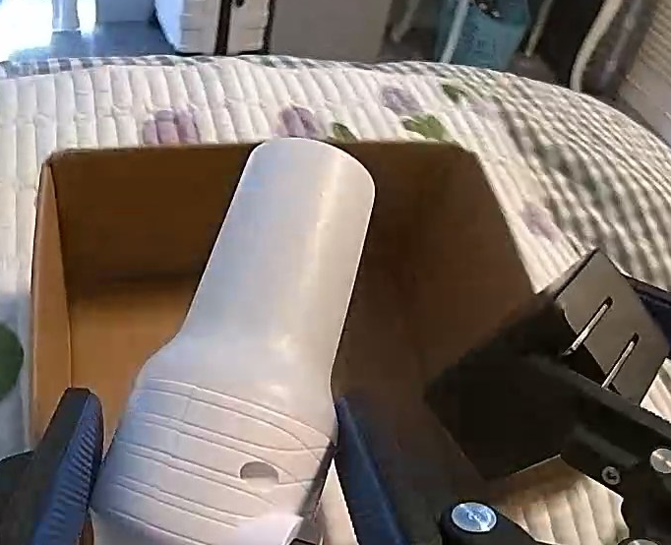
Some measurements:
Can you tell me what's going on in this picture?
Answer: A gripper with dark blue pads is holding a smooth white object with a rounded tube-like end over an open box on a patterned quilt.
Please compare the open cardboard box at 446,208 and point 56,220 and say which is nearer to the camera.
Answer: Point 56,220.
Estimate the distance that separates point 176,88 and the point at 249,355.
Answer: 38.2 cm.
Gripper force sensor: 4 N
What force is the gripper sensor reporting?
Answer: 4 N
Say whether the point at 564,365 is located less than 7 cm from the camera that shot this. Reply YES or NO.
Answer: NO.
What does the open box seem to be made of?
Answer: Brown cardboard
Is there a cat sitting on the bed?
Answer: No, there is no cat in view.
